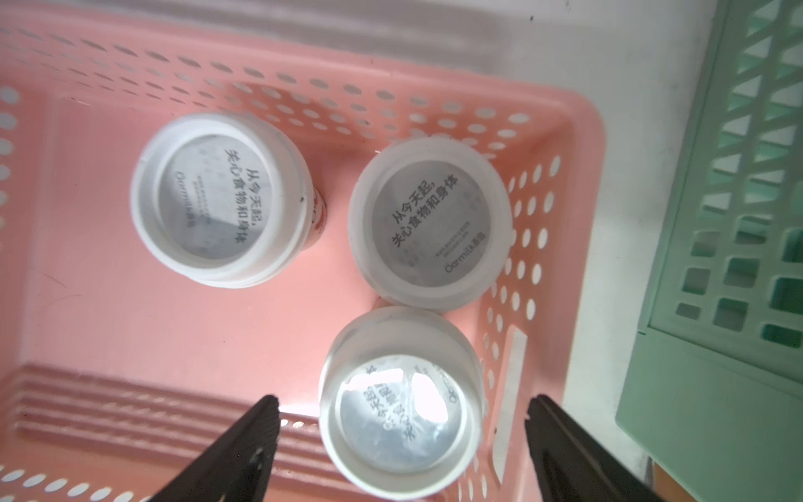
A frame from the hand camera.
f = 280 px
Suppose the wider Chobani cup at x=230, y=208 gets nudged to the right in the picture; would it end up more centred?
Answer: yes
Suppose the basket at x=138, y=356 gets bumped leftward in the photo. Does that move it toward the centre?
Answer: no
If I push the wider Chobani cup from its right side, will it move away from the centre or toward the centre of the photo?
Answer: away from the centre
